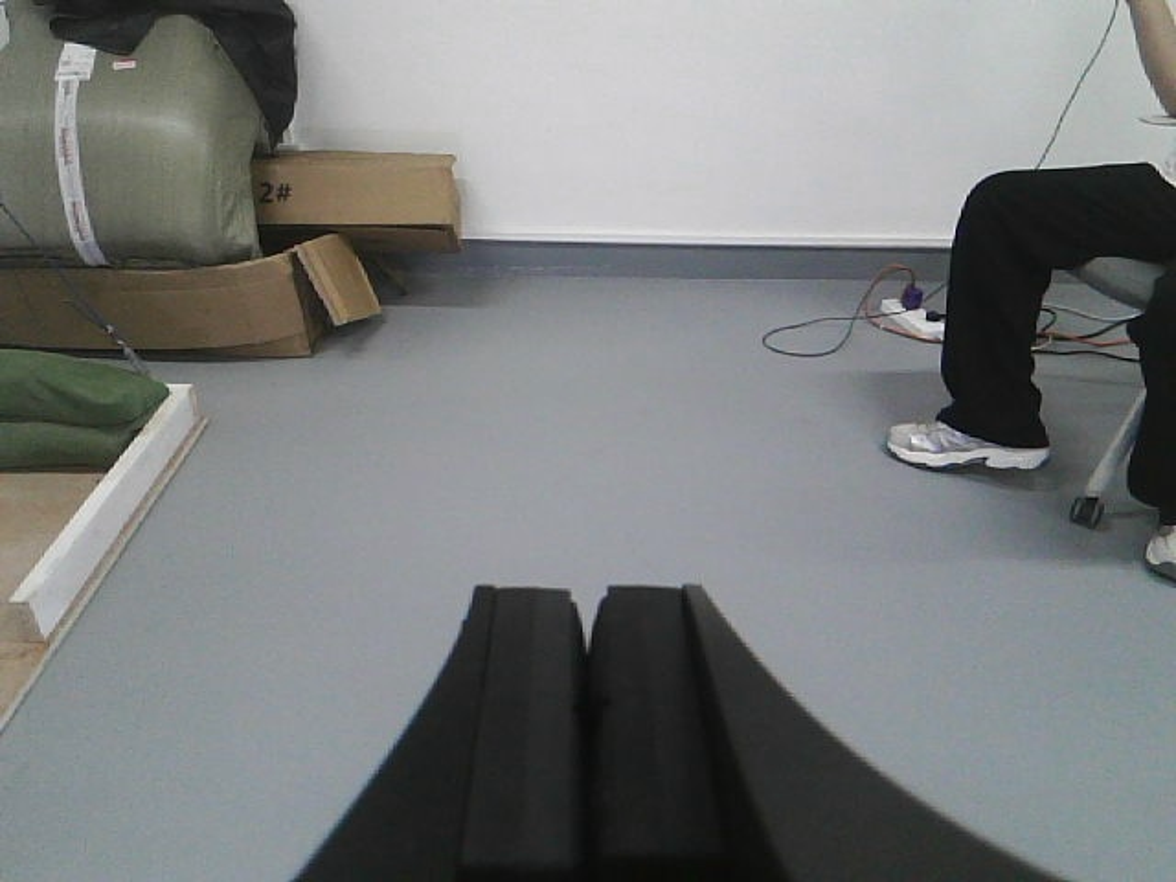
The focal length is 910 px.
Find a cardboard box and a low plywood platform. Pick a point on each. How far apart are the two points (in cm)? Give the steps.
Cardboard box: at (390, 201), depth: about 230.9 cm
Low plywood platform: at (67, 522), depth: about 160.8 cm
Offset across the image: about 83.8 cm
Depth offset = 230.9 - 160.8 = 70.1 cm
Distance = sqrt(offset across the image^2 + depth offset^2) = sqrt(83.8^2 + 70.1^2) = 109.3 cm
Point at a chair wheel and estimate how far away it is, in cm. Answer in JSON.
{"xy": [1088, 509], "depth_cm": 169.0}
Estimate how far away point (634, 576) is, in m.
1.516
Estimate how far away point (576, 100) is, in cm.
246.2
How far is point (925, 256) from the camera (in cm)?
269.8
